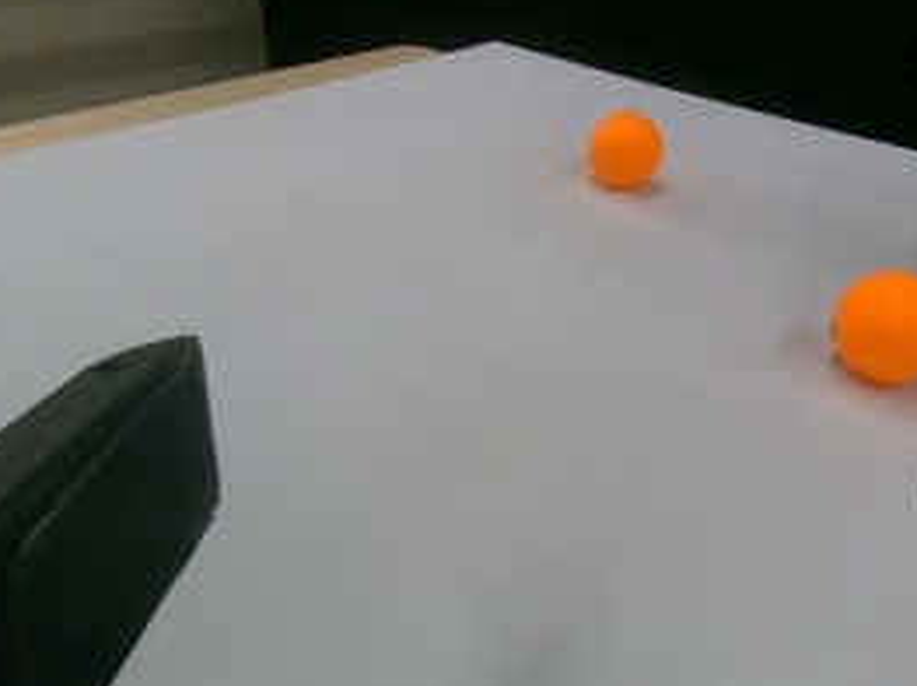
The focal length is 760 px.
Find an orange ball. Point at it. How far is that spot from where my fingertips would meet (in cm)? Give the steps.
Where the fingertips would meet: pixel (562, 365), depth ≈ 11.4 cm
Orange ball: pixel (897, 313), depth ≈ 25.6 cm
Ahead = object depth − fingertip depth = 25.6 − 11.4 = 14.2 cm
Right of the fingertips ≈ 12.6 cm
Down from the fingertips ≈ -0.8 cm
Straight-line distance = √(ahead² + right² + down²) = √(14.2² + 12.6² + (-0.8)²) = 19.0 cm
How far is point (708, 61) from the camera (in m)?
0.94
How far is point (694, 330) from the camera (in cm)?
29.9
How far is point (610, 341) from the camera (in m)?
0.29
